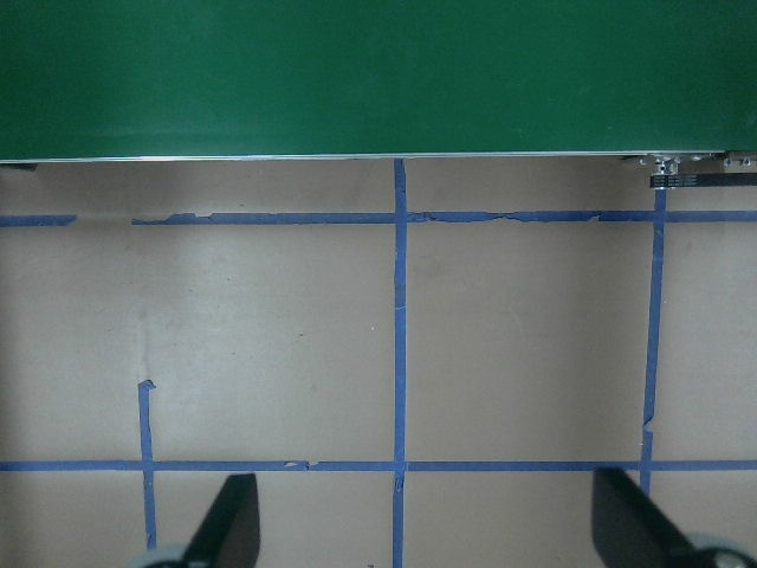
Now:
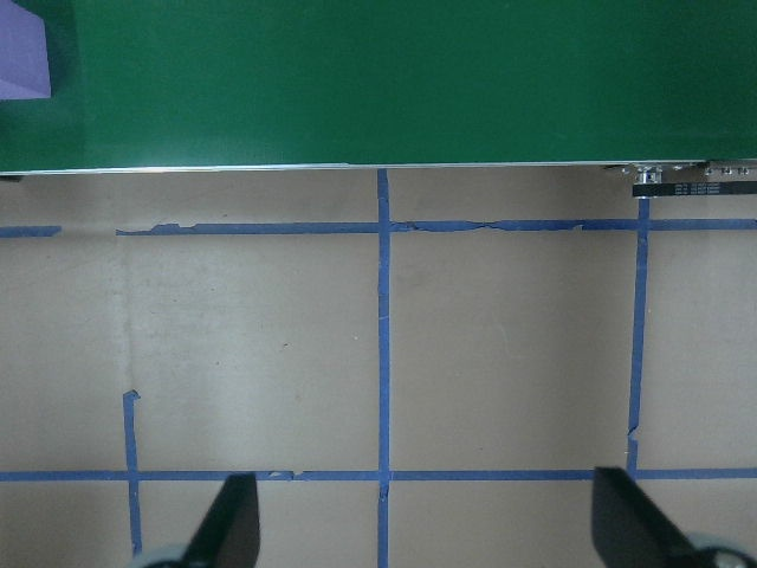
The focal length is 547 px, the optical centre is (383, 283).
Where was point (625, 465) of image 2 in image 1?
[639, 456]
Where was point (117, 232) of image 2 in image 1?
[133, 221]
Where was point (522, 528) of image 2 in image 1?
[536, 519]
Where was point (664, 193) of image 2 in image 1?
[680, 184]
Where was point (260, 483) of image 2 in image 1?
[272, 476]
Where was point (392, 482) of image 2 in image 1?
[407, 472]
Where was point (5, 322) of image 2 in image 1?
[20, 311]
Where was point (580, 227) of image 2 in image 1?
[597, 219]
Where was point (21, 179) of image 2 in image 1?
[36, 167]
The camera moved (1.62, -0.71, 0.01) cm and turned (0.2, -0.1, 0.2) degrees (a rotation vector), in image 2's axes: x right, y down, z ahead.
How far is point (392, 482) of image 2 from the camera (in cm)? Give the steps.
Same point in image 1: (407, 472)
Lens distortion: small
Without the rotation = (407, 472) rotated by (-0.2, 0.1, -0.2) degrees = (409, 474)
Parallax in x = 409 - 392 = 17 px
Pixels from centre = 409 - 383 = 26 px
Depth = (focal length × move right - pixels from centre × move ahead) / parallax = (547 × 1.62 - 26 × 0.01) / 17 = (886.14 - 0.26) / 17 = 885.88 / 17 = 52.1 cm
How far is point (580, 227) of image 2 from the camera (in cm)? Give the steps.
Same point in image 1: (597, 219)
Lens distortion: small
Without the rotation = (597, 219) rotated by (-0.2, 0.1, -0.2) degrees = (598, 220)
Parallax in x = 598 - 580 = 18 px
Pixels from centre = 598 - 383 = 215 px
Depth = (focal length × move right - pixels from centre × move ahead) / parallax = (547 × 1.62 - 215 × 0.01) / 18 = (886.14 - 2.15) / 18 = 883.99 / 18 = 49.1 cm
